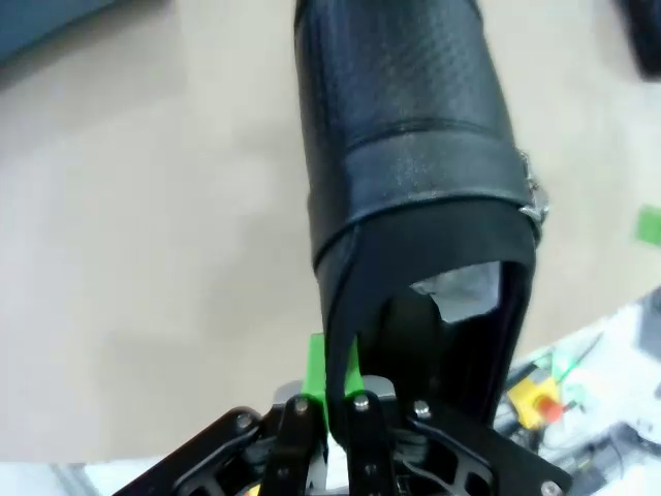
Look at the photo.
Of the point at 567,66 and the point at 101,173, the one nearer the lens is the point at 101,173.
From the look of it, the point at 131,257 is 28.5 cm from the camera.
Measured from the camera, the point at 238,85 is 26.8 cm away.
The point at 493,27 appears at a camera distance of 28.8 cm.
Seen from the camera, the point at 91,197 lies at a depth of 26.7 cm.
The point at 131,257 and the point at 91,197 are 6.3 cm apart.
